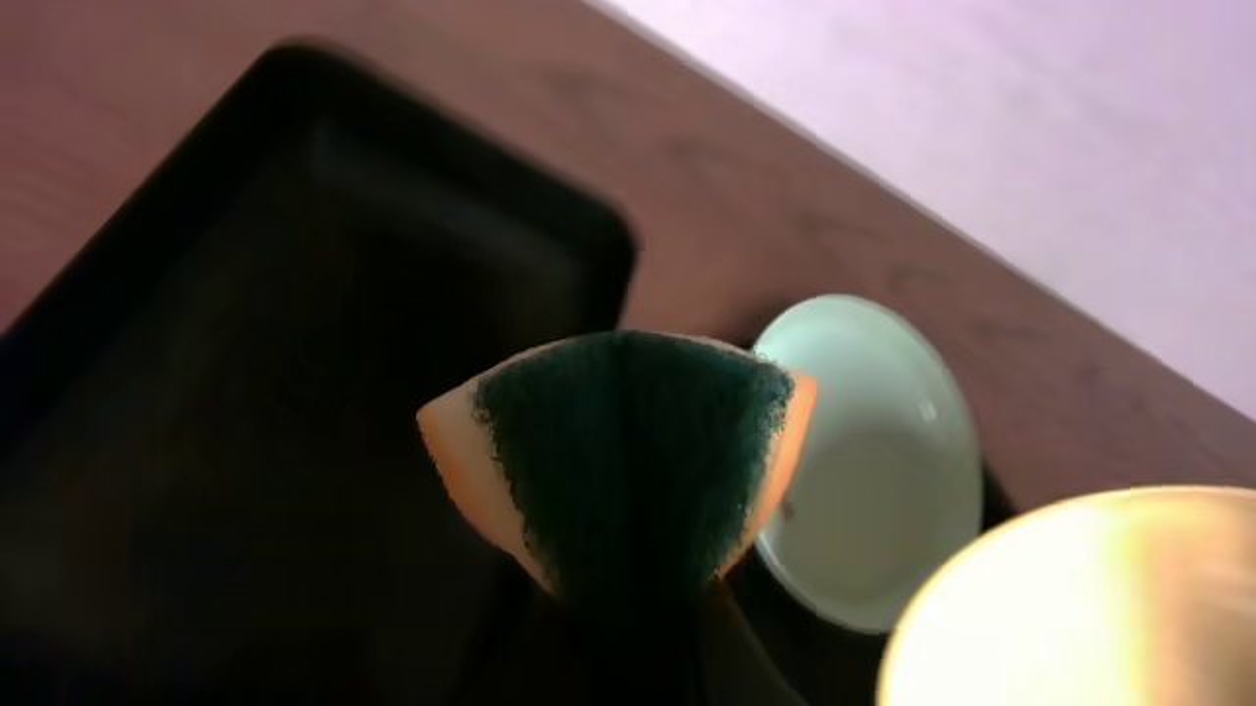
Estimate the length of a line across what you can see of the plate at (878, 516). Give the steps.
Physical size ~ 18.5 cm
Opposite edges: (866, 300), (869, 631)
Apparent size = sqrt((869 - 866)**2 + (631 - 300)**2) = 331 px
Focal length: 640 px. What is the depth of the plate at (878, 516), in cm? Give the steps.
Depth = focal length * physical size / apparent size = 640 * 18.5 / 331 = 35.8 cm
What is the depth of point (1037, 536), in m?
0.204
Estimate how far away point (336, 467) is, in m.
0.254
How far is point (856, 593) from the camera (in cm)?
34.1
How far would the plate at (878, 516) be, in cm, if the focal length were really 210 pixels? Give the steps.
Depth = focal length * physical size / apparent size = 210 * 18.5 / 331 = 11.7 cm
